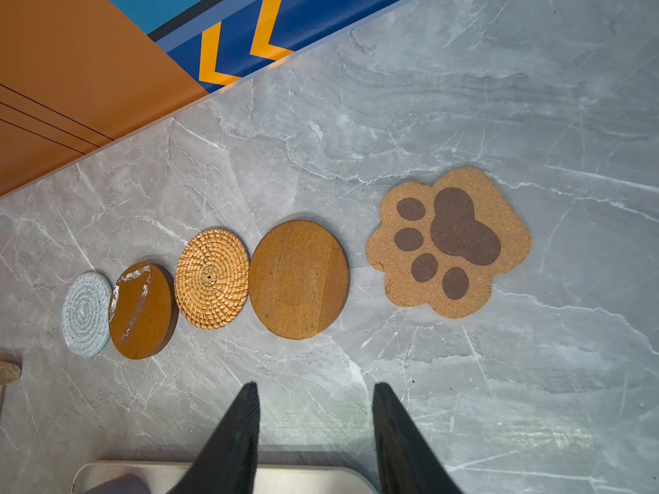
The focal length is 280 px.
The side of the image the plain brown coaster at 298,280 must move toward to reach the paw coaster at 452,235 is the right.
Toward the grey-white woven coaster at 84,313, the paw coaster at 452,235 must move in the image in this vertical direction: down.
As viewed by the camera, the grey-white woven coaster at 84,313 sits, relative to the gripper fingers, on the left.
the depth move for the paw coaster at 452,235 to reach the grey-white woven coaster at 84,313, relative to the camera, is farther
